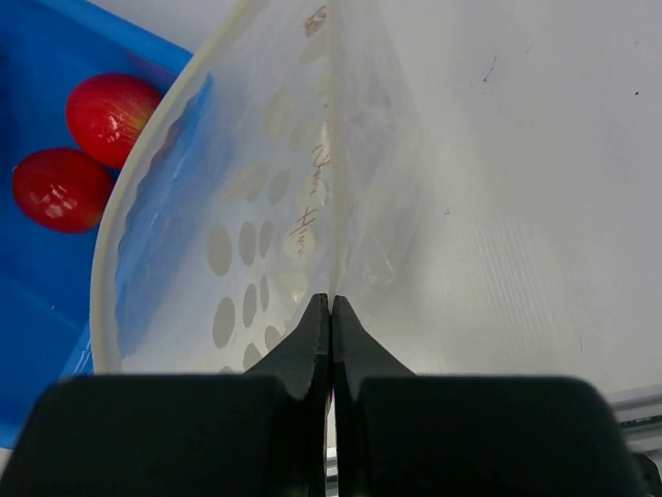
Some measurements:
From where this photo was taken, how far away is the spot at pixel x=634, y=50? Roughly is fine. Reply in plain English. The estimated depth of the spot at pixel x=634, y=50 from the camera is 34 centimetres.
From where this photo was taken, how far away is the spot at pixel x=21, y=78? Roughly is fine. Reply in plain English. The estimated depth of the spot at pixel x=21, y=78 from the camera is 41 centimetres.
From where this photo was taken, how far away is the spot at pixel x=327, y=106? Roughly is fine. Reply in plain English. The estimated depth of the spot at pixel x=327, y=106 from the camera is 37 centimetres.
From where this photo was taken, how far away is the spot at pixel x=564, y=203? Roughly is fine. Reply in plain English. The estimated depth of the spot at pixel x=564, y=203 from the camera is 35 centimetres.
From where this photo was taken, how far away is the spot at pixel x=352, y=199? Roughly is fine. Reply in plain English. The estimated depth of the spot at pixel x=352, y=199 from the camera is 37 centimetres.
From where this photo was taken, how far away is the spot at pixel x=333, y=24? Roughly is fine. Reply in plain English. The estimated depth of the spot at pixel x=333, y=24 from the camera is 36 centimetres.
